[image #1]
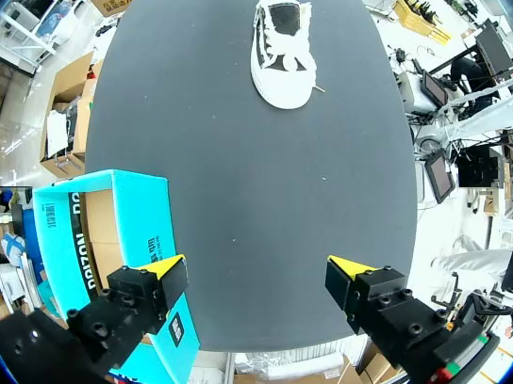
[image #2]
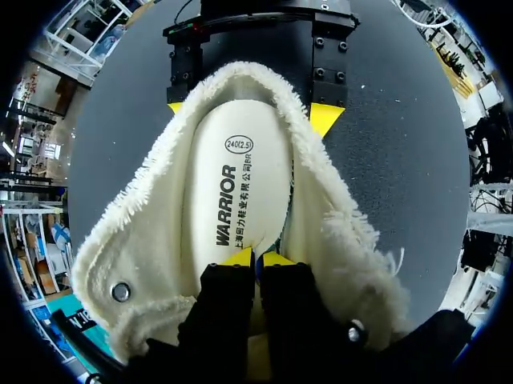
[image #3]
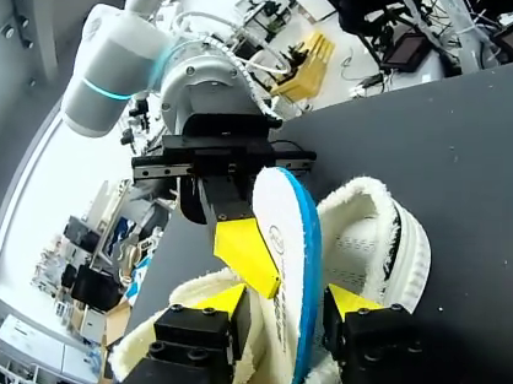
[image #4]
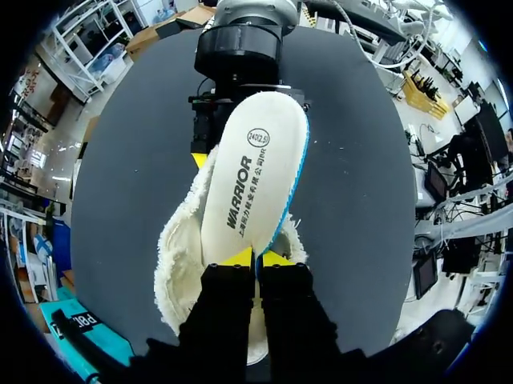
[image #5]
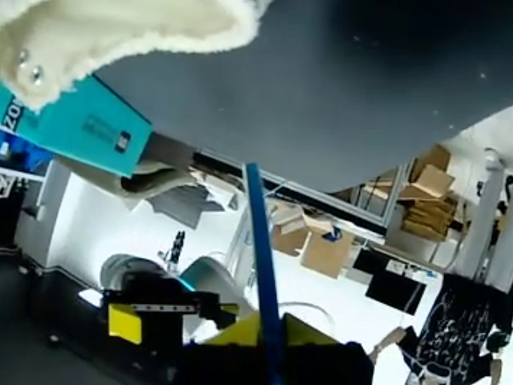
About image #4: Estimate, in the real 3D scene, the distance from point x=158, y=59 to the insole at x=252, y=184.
0.481 m.

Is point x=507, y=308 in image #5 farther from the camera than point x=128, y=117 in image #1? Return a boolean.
True

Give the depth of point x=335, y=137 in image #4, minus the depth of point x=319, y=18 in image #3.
-3.173 m.

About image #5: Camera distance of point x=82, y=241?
3.590 m.

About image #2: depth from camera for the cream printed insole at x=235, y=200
0.099 m.

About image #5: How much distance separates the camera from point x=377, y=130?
0.257 m.

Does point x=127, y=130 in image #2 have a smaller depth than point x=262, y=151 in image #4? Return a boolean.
False

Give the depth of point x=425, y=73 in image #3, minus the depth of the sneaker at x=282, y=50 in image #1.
0.527 m.

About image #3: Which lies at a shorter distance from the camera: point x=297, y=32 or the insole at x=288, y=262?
The insole at x=288, y=262.

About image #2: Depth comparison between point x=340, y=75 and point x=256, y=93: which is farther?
Point x=256, y=93.

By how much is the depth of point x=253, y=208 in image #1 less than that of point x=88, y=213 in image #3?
3.457 m.

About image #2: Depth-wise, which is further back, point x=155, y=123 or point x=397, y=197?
Point x=155, y=123.

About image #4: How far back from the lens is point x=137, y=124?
0.235 m.

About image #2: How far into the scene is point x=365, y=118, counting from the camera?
0.106 m.

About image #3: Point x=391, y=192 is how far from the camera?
0.177 m.

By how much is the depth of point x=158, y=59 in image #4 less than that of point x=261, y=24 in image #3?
4.811 m.

